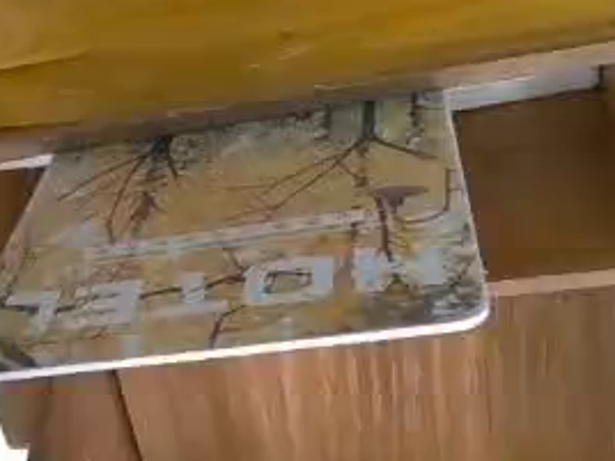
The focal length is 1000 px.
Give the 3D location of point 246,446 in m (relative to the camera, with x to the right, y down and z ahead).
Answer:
(-0.013, 0.047, 0.217)

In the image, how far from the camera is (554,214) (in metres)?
0.151

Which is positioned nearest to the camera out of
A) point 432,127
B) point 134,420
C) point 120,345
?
point 120,345

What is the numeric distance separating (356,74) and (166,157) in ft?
0.086

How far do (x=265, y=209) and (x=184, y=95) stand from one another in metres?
0.030

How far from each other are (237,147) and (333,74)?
1.6cm

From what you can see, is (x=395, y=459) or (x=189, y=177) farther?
(x=395, y=459)

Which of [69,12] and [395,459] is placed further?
[395,459]

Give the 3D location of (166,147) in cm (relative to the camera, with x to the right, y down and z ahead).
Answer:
(-1.9, -1.1, 13.4)

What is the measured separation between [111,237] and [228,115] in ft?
0.093

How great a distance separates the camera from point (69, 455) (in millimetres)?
183

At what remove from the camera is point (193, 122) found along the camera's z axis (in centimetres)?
13.6

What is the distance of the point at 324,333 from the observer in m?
0.092

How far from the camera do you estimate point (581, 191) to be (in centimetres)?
15.3

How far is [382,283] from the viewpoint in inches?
3.83

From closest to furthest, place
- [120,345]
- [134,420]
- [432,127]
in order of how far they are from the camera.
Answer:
1. [120,345]
2. [432,127]
3. [134,420]

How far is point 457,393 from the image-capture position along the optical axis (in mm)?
206

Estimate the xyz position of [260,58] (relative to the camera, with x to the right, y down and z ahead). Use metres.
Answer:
(-0.007, -0.023, 0.138)

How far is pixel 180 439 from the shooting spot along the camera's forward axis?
217 mm

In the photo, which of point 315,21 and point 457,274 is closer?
point 457,274

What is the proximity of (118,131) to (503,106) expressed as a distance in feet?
0.209

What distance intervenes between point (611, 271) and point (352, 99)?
4.2cm

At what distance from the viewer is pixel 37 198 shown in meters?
0.128
